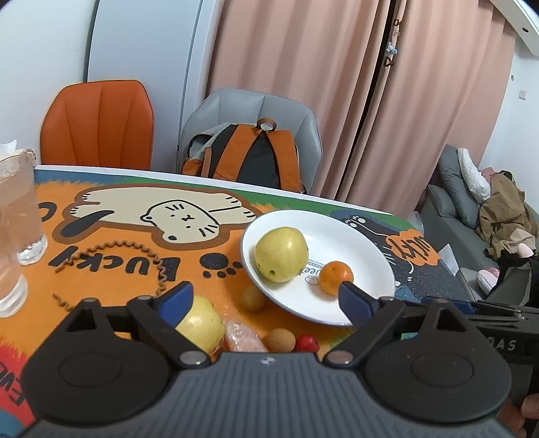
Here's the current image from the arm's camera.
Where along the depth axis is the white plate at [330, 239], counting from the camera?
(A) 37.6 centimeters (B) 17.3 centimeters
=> (A) 37.6 centimeters
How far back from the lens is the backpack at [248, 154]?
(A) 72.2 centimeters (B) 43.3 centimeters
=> (A) 72.2 centimeters
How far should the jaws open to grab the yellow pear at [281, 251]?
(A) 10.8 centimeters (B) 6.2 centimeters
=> (B) 6.2 centimeters
